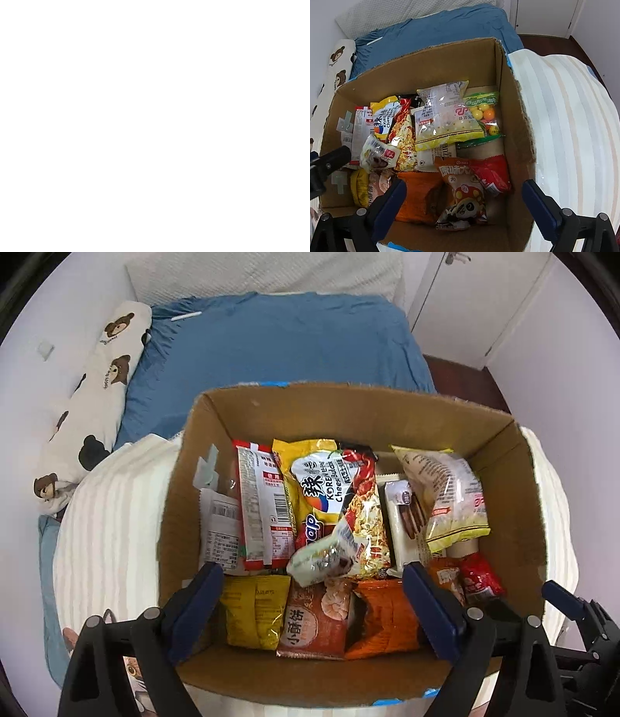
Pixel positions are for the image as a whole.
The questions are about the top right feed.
Guess how far the panda packet located at <462, 192> is from the lens. Reply in plain English.
Answer: Its depth is about 200 millimeters.
Please report the distance between the lens and the open cardboard box located at <426, 62>. Reply in plain English.
Answer: Somewhere near 233 millimeters.
100 millimeters: is point <460, 222> farther than that from the camera? Answer yes or no.
Answer: yes
Please report the distance between the lens and the red packet located at <492, 170>. Reply in plain English.
Answer: The camera is 217 millimeters from the red packet located at <492, 170>.
Determine whether the pale green packet located at <379, 156> or point <472, 230> is closer to the camera. Reply in plain English.
Answer: Point <472, 230> is the nearer one.
Point <406, 77> vs point <476, 44>: is the first one farther from the camera? Answer yes or no.
Answer: yes
whether the striped round cushion located at <573, 119> is farther from the viewer than point <371, 57>
Answer yes or no.
Answer: no
Camera-to-point <507, 212> range? Reply in plain English.
Answer: Close to 208 millimeters.
